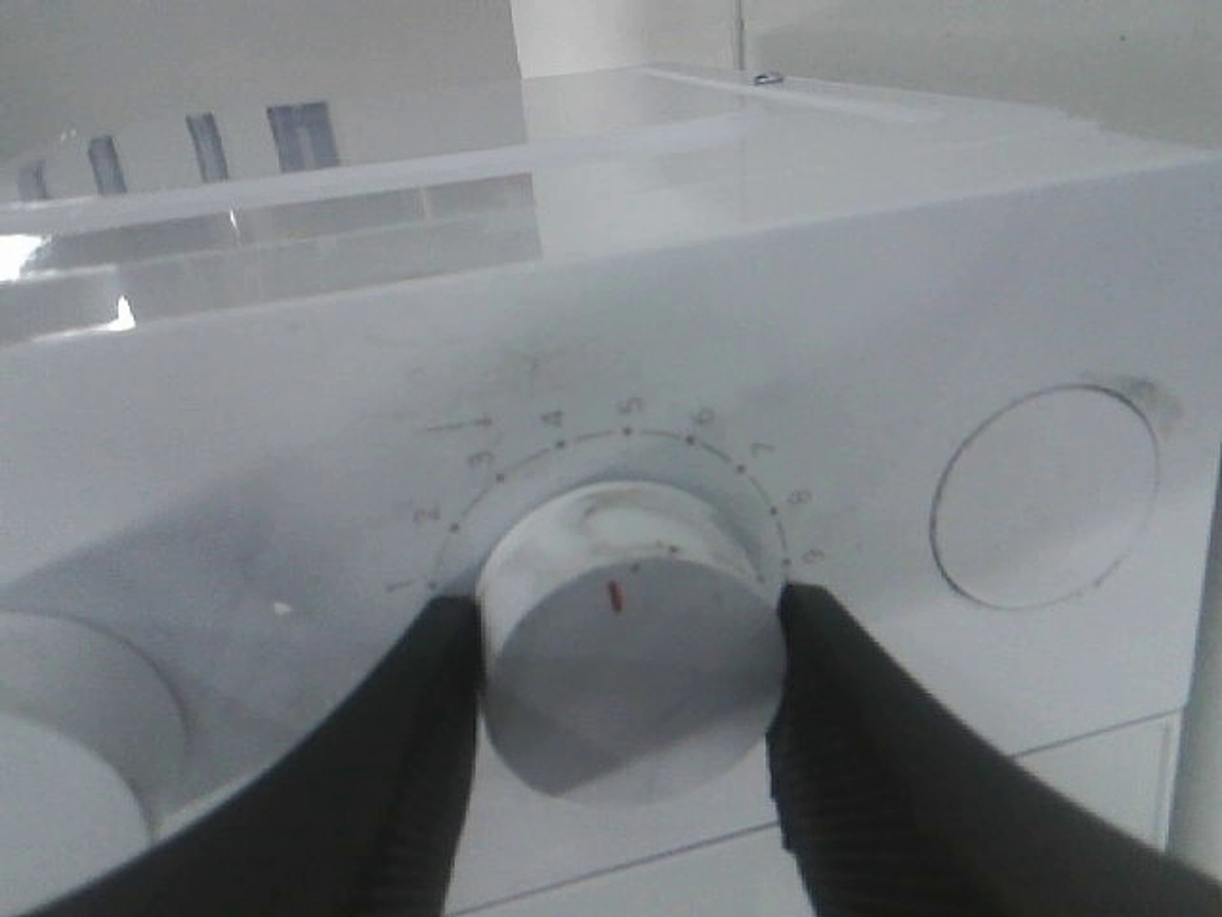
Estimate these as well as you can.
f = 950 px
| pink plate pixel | not found |
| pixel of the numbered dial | [634, 690] |
